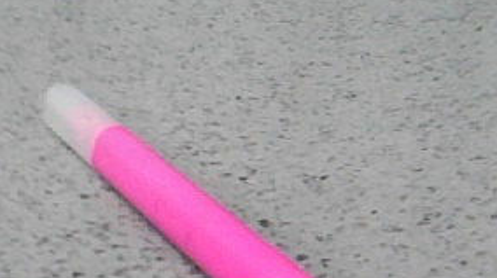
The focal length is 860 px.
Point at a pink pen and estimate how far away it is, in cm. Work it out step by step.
Pixel: (191, 219)
Edge pixels: (168, 236), (209, 193)
Size in pixels = √((209 − 168)² + (236 − 193)²) = 59 px
Real size ≈ 1.5 cm
Depth = focal length × real size ÷ size in pixels = 860 × 1.5 ÷ 59 = 21.9 cm
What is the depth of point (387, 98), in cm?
27.9
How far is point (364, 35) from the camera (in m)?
0.32
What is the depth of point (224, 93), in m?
0.29
